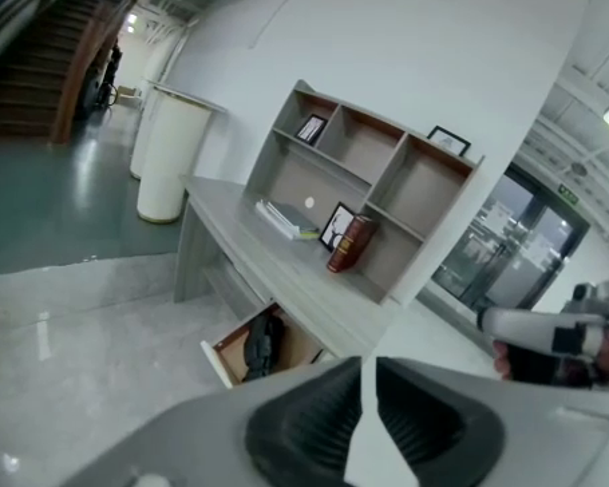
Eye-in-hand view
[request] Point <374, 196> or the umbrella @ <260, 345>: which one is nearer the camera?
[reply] The umbrella @ <260, 345> is nearer the lens.
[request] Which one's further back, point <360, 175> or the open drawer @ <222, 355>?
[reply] Point <360, 175> is farther.
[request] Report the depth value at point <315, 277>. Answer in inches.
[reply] Around 25.9 inches.
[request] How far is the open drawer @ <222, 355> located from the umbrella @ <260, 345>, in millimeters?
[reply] Straight line: 152 millimeters.
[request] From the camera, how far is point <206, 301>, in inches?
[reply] Point <206, 301> sits about 49.7 inches away.
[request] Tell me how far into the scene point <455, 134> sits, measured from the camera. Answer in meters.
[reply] Its depth is about 0.581 meters.
